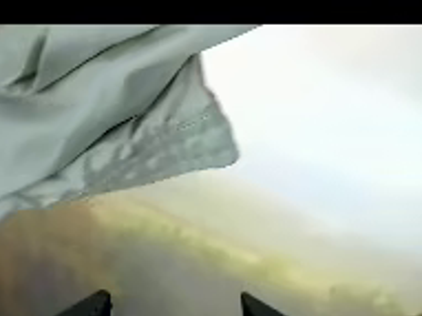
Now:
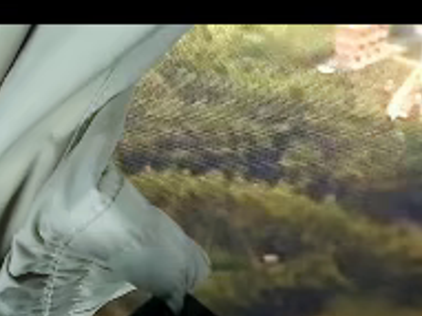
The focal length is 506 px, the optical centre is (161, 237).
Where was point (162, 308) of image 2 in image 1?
on the gripper
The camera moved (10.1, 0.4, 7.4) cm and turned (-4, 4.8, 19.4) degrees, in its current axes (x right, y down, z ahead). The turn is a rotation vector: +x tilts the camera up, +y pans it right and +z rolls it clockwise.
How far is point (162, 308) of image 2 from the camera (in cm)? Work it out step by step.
Match in image 1: it moves with the camera, so can't triangulate
Depth by eye: about 14.9 cm
